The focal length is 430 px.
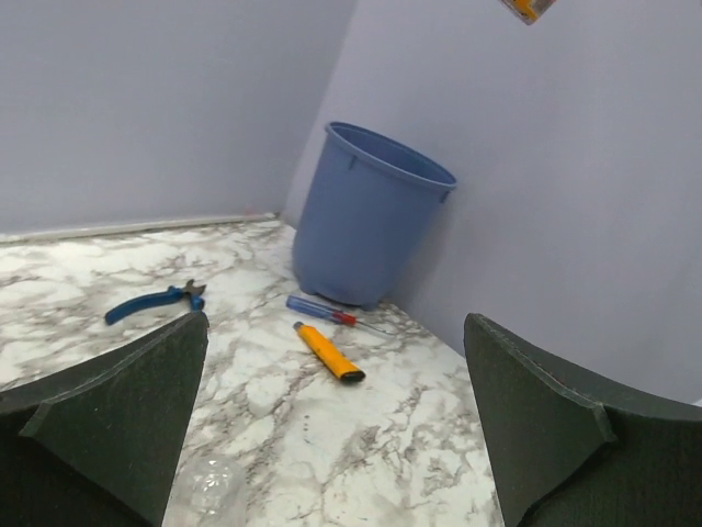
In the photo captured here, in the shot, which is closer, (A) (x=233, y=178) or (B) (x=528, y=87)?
(B) (x=528, y=87)

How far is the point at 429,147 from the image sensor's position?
82.2cm

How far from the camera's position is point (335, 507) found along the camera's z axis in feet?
1.445

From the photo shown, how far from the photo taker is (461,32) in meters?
0.752

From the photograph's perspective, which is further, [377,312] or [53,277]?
[377,312]

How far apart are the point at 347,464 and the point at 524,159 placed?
0.561m

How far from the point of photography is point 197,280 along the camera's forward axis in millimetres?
673

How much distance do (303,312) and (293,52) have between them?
48.6 centimetres

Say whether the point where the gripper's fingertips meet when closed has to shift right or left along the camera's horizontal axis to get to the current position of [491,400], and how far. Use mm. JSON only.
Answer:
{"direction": "right", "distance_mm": 45}

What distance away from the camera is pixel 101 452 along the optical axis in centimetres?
8.6

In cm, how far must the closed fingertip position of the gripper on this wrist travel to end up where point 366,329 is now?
60.7

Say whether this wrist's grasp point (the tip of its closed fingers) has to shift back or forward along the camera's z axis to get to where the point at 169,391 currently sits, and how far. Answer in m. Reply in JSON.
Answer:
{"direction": "back", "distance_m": 0.031}

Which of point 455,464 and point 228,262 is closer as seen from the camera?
point 455,464

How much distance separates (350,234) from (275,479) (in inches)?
14.84

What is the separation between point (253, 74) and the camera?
0.764m

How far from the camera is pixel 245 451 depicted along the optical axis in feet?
1.488

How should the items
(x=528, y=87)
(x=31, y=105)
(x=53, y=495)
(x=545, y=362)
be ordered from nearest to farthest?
(x=53, y=495), (x=545, y=362), (x=31, y=105), (x=528, y=87)

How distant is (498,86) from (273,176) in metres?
0.492

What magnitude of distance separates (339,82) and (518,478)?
0.920 metres

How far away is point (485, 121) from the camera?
755 millimetres

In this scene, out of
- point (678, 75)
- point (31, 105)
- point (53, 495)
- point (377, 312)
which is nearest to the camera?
point (53, 495)

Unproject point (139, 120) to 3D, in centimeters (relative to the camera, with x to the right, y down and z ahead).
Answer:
(-33.0, -22.8, 65.5)

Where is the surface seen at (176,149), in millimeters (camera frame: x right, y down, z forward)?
(-306, -203, 731)

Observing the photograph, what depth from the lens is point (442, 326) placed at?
865 mm

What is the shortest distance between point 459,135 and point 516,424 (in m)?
0.754

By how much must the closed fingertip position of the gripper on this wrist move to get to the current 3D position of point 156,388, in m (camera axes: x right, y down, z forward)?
(-0.044, 0.012, -0.039)

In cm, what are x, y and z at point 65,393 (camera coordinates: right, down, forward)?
(-5.4, 2.3, 8.0)
